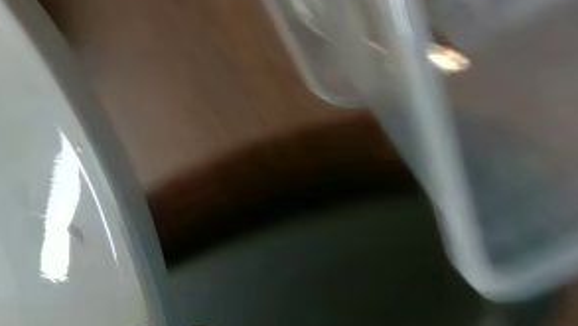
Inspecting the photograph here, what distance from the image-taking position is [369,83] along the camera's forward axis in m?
0.26

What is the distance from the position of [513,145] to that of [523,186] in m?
0.02

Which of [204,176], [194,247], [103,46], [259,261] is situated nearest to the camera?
[103,46]

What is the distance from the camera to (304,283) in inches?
12.97

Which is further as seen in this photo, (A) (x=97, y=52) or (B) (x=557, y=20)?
(B) (x=557, y=20)

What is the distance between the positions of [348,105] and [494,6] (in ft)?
0.21

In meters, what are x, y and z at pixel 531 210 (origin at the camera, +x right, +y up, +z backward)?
(0.063, -0.012, -0.184)

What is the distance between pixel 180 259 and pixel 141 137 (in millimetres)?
74

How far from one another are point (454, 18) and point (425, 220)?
120 mm

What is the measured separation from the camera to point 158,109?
0.23 meters

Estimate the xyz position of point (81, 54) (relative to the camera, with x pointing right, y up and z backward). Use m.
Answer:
(-0.066, 0.035, -0.197)

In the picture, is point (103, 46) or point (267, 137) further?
point (267, 137)

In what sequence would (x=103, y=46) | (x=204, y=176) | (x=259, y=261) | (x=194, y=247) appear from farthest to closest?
(x=259, y=261) → (x=194, y=247) → (x=204, y=176) → (x=103, y=46)

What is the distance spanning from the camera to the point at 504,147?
20.6 centimetres

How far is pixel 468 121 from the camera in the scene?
21.9 centimetres

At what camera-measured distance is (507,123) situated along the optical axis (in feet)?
0.70

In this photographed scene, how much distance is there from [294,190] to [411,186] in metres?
0.06

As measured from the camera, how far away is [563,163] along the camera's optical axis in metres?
0.20

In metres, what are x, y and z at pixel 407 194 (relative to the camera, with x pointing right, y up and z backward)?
(0.054, -0.014, -0.314)

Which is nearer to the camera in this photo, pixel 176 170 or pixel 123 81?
pixel 123 81

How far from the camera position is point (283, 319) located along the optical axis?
0.34 metres

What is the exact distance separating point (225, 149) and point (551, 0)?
0.426ft

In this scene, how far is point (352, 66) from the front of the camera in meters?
0.24
